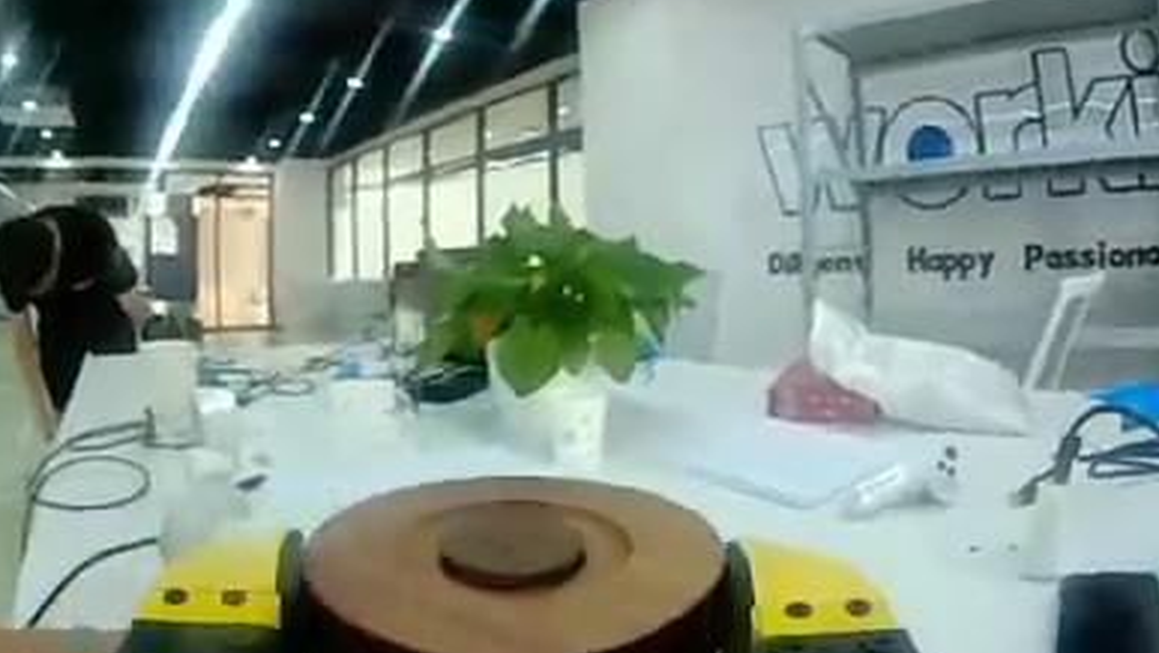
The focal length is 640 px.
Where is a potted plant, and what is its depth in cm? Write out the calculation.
Pixel: (558, 304)
Edge pixels: (462, 265), (634, 368)
Size in pixels = sqrt((634 - 462)^2 + (368 - 265)^2) = 200 px
Physical size ≈ 26.8 cm
Distance from the camera = focal length * physical size / size in pixels = 640 * 26.8 / 200 = 85.8 cm
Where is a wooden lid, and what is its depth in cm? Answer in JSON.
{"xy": [510, 624], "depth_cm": 7.6}
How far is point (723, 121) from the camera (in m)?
3.191
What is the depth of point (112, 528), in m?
0.416
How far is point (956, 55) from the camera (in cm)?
222.8
